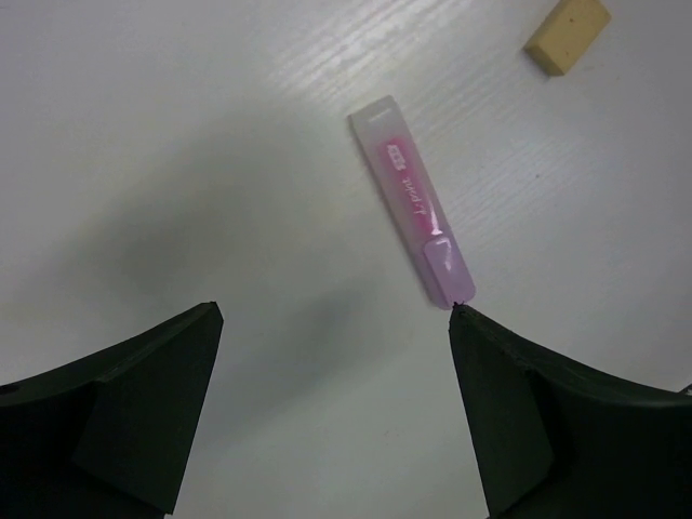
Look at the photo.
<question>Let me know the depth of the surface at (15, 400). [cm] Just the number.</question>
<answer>6.5</answer>
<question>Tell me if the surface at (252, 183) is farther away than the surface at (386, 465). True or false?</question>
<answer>false</answer>
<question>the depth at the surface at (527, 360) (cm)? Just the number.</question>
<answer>9.0</answer>
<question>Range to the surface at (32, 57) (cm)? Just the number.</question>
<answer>18.0</answer>
